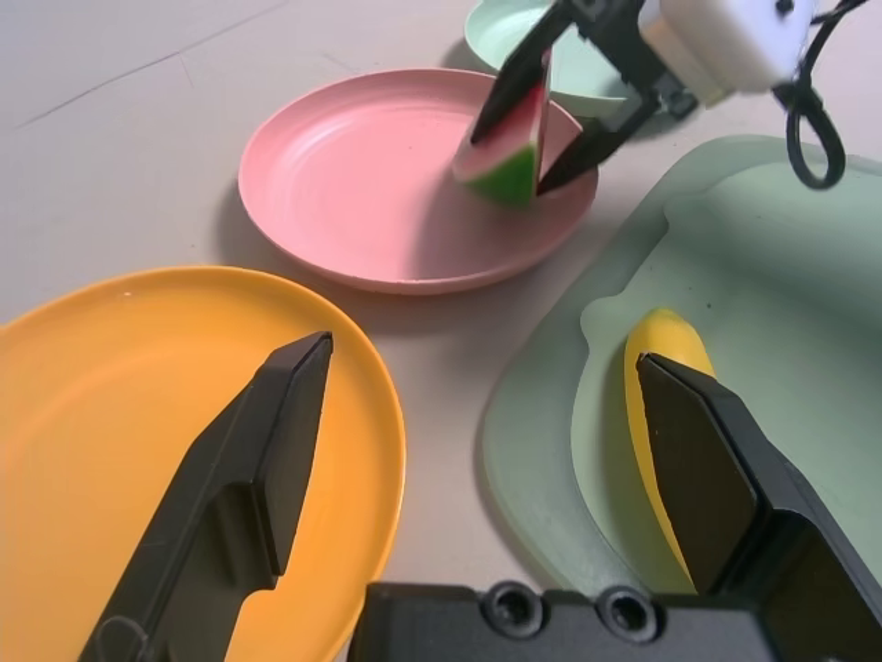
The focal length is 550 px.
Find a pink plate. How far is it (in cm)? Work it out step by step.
Position in the image: (372, 192)
Edges: (239, 182), (597, 182)
Size in the image = 597 − 239 = 358 px
True size ≈ 19.6 cm
Distance = focal length × true size / size in the image = 550 × 19.6 / 358 = 30.1 cm
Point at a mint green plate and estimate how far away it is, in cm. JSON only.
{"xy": [586, 72], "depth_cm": 39.8}
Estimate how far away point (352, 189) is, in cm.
32.6
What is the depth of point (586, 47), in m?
0.419
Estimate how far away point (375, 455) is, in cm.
21.4
